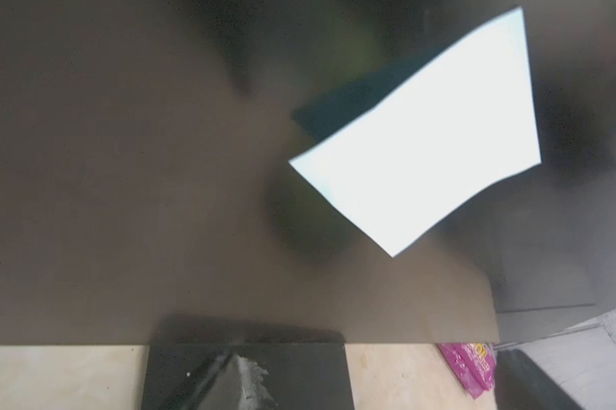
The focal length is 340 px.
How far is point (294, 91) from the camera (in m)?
0.104
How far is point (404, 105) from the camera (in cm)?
11.2
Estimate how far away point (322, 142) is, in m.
0.120
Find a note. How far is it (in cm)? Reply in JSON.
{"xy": [426, 138], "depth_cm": 12.5}
